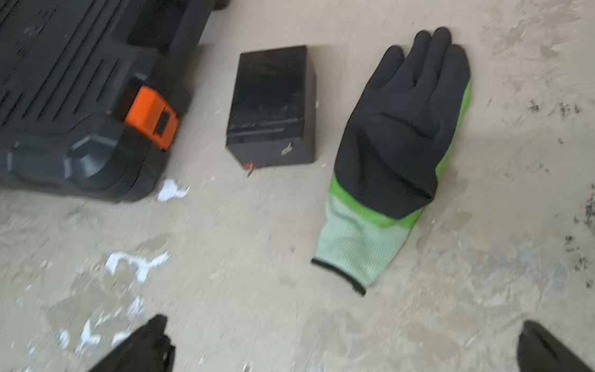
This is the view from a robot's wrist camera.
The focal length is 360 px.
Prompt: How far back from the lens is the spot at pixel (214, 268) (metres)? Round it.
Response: Approx. 0.33 m

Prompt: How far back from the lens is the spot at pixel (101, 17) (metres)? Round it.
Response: Approx. 0.37 m

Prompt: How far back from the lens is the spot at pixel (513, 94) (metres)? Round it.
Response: Approx. 0.31 m

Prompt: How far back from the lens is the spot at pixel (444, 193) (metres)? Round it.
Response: Approx. 0.30 m

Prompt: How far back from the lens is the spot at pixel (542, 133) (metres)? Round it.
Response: Approx. 0.29 m

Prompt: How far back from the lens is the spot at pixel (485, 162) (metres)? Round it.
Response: Approx. 0.30 m

